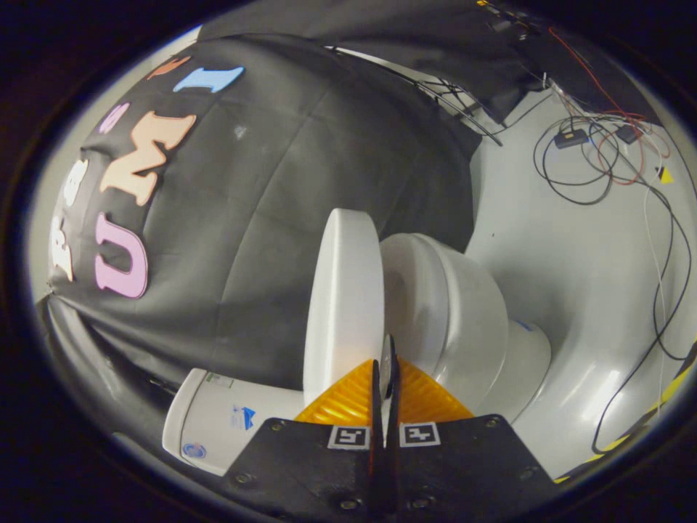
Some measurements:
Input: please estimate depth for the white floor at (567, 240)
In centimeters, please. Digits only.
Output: 38.8
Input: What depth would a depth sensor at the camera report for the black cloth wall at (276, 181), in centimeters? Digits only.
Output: 62.2
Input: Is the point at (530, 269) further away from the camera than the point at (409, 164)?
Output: Nope.
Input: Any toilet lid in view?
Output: Yep.
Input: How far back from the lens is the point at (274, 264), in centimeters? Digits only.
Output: 66.6
